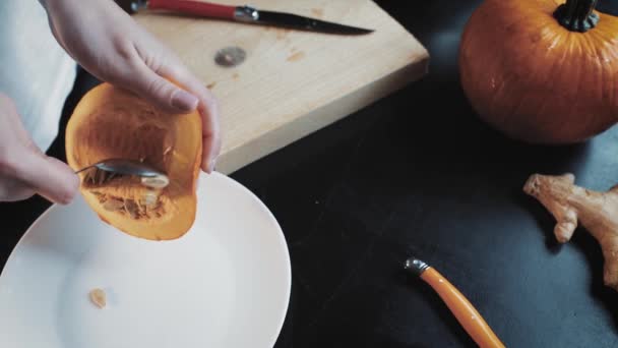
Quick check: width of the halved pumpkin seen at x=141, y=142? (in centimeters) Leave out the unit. 11.9
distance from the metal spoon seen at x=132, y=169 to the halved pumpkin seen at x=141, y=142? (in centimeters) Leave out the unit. 5.7
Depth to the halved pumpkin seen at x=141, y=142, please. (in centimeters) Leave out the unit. 79.7
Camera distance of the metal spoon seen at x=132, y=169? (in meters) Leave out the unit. 0.746
